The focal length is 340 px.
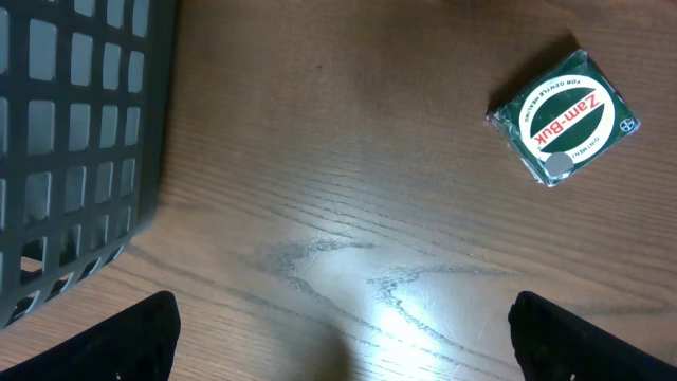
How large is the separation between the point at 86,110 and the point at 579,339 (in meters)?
0.238

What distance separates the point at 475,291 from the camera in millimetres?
270

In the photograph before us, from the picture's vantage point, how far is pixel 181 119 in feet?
0.938

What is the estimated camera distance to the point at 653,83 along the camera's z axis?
0.742 ft

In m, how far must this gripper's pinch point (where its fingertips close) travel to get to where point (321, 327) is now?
0.220

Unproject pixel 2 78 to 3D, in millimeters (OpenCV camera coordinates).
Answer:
(-141, -47, 143)

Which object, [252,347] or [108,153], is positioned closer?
[108,153]

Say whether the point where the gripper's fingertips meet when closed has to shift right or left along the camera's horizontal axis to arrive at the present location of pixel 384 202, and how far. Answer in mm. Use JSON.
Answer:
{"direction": "right", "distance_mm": 35}

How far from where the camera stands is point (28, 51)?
0.151 metres

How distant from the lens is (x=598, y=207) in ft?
0.804

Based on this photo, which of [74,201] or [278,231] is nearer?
[74,201]

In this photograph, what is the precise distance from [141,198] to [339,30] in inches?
7.91

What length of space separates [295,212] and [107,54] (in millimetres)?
163

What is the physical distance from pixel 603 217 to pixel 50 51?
349 mm

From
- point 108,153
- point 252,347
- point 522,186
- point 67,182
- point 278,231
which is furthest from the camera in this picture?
point 252,347

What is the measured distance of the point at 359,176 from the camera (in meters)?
0.270

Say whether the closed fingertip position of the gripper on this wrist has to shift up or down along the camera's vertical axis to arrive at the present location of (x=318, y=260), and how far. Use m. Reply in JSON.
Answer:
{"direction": "down", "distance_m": 0.024}

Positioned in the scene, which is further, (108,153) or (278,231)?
(278,231)

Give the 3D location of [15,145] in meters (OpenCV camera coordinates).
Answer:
(-0.147, -0.021, 0.154)

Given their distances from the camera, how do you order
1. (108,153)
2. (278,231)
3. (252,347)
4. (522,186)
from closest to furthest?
1. (108,153)
2. (522,186)
3. (278,231)
4. (252,347)

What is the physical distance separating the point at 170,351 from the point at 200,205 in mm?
218

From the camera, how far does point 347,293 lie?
28.8cm

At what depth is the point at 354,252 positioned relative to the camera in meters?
0.281

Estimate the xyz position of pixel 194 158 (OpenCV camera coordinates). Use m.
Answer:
(-0.124, -0.028, 0.290)

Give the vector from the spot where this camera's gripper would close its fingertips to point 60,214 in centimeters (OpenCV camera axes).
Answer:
(-15.4, -2.1, 9.3)

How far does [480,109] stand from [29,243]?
0.937ft

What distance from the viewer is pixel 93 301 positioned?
332mm
